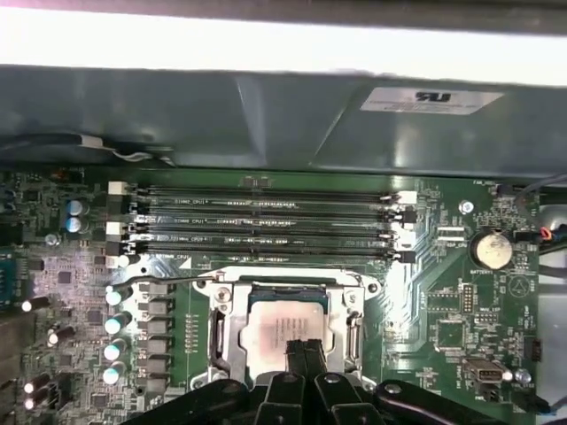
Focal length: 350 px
Estimate how far from the lens the spot at pixel (368, 291) is. Report lengths in mm. No need to be exact.

196mm.

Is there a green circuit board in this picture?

Yes, a green circuit board fills much of the view.

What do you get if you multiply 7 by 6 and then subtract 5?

You get 37.

Give the depth of the cpu at (274, 325) relative to the camera. Report lengths in mm. No need to be exact.

188mm.

Depth reading at the spot at pixel (330, 395) in mm? No need to be exact.

105mm.

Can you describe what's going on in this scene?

The camera looks down on a green computer motherboard inside a grey metal case. A processor sits in a metal frame below a row of long dark memory slots, with many small components around them. A black gripper reaches in from the bottom of the view.

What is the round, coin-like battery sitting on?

The round battery is on the right side of the green board.

